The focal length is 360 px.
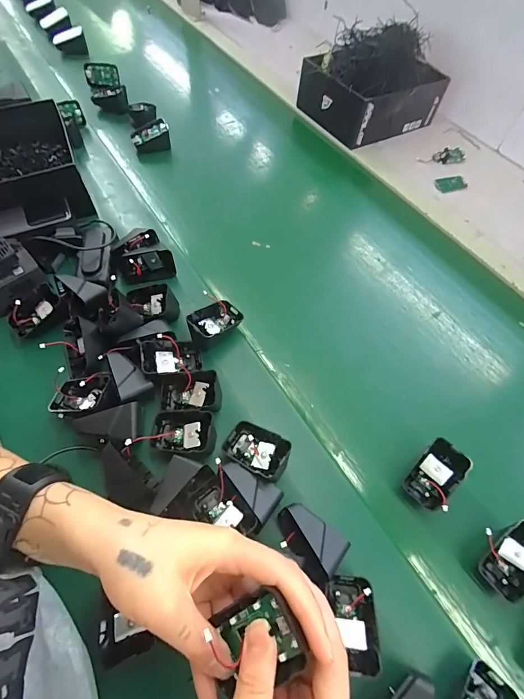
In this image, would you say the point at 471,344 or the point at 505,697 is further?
the point at 471,344

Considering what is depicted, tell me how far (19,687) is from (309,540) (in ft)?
0.71

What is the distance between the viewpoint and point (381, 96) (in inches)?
26.75

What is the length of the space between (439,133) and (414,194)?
0.22m

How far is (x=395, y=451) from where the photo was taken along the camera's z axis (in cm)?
42.7

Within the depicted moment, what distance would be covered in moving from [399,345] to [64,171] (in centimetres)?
52.4

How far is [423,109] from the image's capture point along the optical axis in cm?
75.1

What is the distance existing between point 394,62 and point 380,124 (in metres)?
0.10

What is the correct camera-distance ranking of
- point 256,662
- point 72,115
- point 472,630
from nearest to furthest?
point 256,662, point 472,630, point 72,115

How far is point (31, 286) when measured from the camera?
1.529 ft

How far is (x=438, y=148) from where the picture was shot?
28.66 inches

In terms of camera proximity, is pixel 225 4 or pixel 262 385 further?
pixel 225 4

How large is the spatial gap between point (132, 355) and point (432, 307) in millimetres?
423

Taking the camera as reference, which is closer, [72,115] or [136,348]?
[136,348]

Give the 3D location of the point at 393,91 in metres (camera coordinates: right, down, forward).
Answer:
(0.247, -0.483, 0.680)

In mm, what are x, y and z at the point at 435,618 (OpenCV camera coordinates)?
(161, 249, 336)

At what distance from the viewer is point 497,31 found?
0.70 metres

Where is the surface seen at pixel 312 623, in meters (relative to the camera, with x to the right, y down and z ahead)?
(0.027, 0.149, 0.197)

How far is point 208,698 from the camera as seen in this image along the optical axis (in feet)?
0.69

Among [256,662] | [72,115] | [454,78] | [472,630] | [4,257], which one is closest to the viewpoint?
[256,662]

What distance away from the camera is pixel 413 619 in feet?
1.12

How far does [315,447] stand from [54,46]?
1.09m

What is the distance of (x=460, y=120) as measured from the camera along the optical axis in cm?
83.0
